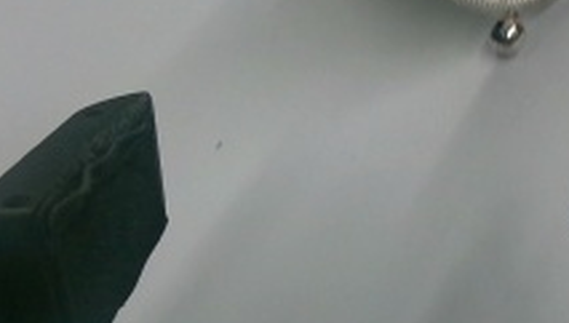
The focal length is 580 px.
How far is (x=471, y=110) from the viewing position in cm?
18.3

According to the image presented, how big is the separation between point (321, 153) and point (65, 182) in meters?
0.119

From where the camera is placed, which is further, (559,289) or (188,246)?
(188,246)

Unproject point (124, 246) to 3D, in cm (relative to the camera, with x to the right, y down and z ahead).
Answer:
(-2.4, 1.3, 9.1)

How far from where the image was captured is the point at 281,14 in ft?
0.768

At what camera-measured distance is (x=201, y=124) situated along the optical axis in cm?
21.2

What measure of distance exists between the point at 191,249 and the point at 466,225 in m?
0.084

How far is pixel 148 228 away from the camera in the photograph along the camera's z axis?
0.322 feet

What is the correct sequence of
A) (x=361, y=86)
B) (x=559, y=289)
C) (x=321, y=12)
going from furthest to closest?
(x=321, y=12), (x=361, y=86), (x=559, y=289)

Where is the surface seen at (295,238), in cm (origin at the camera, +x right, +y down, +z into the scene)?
(0.4, 2.3, 17.5)

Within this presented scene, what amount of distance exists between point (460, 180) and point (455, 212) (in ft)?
0.036

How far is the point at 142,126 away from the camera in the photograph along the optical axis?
97 millimetres

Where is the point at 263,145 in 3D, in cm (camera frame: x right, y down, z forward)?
(-0.7, -0.5, 19.9)

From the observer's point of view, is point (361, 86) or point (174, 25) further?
point (174, 25)

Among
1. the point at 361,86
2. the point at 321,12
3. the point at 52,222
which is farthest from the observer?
the point at 321,12

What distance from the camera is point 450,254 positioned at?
0.521 feet

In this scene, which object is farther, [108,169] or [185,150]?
[185,150]

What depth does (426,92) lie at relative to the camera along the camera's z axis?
193 millimetres

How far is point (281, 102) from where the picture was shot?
207 millimetres

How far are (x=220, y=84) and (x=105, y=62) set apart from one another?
0.055 meters

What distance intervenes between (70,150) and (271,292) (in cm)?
9.4

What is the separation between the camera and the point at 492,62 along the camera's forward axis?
7.57 inches

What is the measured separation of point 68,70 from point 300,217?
12.8 cm
